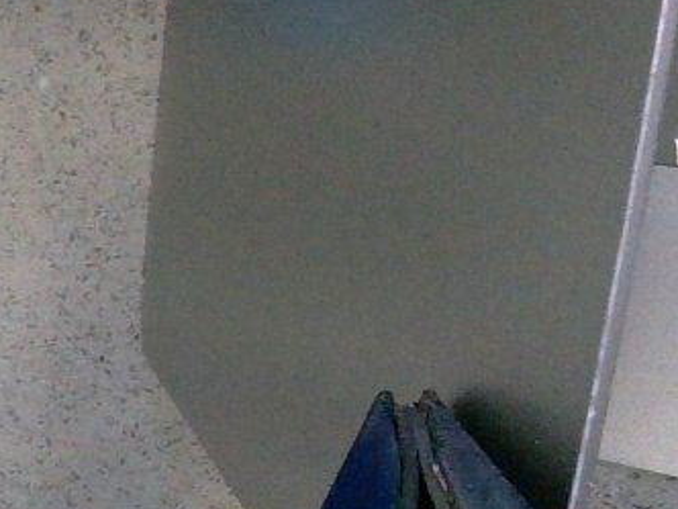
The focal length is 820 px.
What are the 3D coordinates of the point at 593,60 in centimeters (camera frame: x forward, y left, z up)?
(8.7, -2.7, 2.1)

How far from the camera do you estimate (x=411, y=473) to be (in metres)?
0.082

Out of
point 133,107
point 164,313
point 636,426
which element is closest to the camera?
point 636,426

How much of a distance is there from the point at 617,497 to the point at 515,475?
0.533 ft

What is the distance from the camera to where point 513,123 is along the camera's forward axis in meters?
0.097

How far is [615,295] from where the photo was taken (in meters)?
0.083

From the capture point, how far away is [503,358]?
0.314 feet

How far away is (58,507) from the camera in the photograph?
0.309 meters

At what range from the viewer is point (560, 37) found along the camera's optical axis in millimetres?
91

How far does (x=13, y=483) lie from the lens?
1.035 feet

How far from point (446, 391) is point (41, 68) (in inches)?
9.54

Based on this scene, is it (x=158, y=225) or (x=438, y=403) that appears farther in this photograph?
(x=158, y=225)

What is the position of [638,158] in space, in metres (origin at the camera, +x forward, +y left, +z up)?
(0.081, -0.030, 0.009)

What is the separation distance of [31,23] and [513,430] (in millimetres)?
263

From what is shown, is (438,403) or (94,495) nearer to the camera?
(438,403)

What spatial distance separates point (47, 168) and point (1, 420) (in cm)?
10.1

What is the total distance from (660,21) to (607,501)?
190 millimetres

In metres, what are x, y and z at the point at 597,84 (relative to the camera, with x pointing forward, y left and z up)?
(0.086, -0.027, 0.018)

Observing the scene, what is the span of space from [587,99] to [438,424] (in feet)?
0.125

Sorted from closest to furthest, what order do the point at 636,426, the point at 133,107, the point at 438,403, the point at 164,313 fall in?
the point at 438,403, the point at 636,426, the point at 164,313, the point at 133,107

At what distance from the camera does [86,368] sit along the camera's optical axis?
29.8 cm

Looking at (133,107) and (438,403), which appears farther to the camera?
(133,107)

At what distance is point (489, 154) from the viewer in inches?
3.98
